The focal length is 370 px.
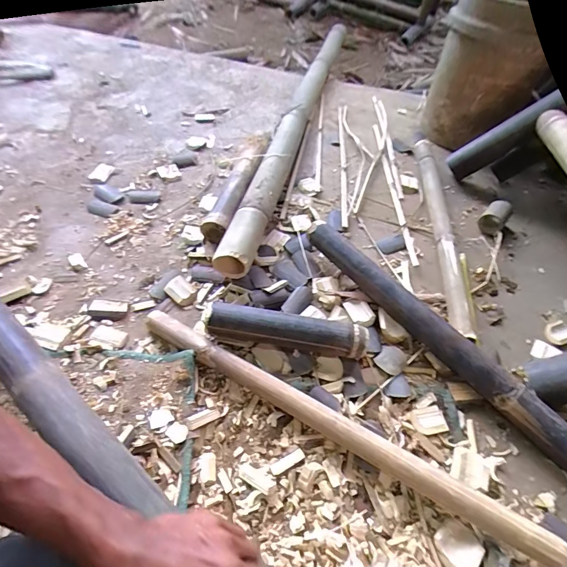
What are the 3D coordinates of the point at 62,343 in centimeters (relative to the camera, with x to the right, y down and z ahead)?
(-35.6, 9.6, 58.9)

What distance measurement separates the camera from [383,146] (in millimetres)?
1028

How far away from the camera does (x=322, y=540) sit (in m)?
0.46

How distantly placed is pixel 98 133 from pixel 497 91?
40.55 inches

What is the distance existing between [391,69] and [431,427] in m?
1.86

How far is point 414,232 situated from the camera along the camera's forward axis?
0.84 metres

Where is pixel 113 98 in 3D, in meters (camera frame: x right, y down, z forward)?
(-0.519, -0.563, 1.114)

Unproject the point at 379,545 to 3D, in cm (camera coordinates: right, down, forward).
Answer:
(12.2, 33.3, 46.4)

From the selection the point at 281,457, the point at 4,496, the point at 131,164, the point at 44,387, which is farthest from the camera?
the point at 131,164

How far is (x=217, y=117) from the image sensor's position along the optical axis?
3.501 ft

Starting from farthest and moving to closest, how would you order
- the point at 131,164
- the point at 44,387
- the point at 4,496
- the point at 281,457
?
1. the point at 131,164
2. the point at 281,457
3. the point at 44,387
4. the point at 4,496

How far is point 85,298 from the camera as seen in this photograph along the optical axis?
652 mm

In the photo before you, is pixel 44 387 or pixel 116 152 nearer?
pixel 44 387

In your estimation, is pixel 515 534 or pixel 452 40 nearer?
pixel 515 534

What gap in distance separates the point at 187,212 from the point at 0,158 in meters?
0.47

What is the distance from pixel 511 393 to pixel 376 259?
34.7 cm

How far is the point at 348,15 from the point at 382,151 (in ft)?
5.15

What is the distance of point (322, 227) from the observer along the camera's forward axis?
71.2cm

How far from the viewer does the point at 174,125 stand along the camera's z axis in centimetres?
102.0

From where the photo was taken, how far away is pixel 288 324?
0.59 meters

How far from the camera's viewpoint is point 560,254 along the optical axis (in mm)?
837

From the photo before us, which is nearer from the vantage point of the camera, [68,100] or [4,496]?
[4,496]

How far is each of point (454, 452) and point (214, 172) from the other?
30.41 inches
